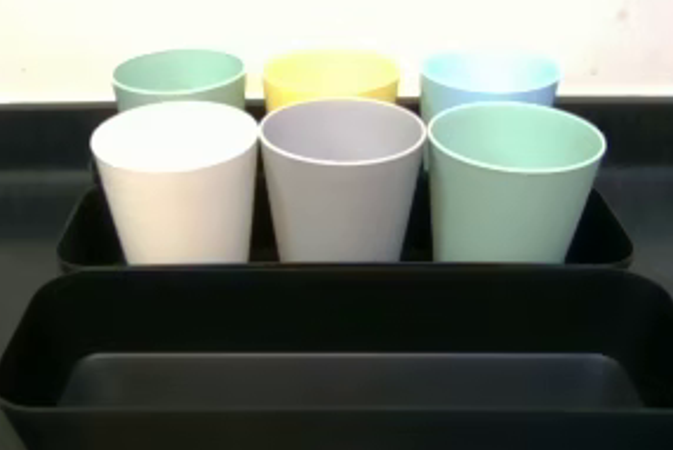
Toward the black tray at pixel 325,373, the white cup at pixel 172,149 must move in the image in this vertical direction: down.
the way the white cup has to move sideways to be horizontally centred in the shot: right.
With the white cup as the reference, the black tray at pixel 325,373 lies to the right in the picture.
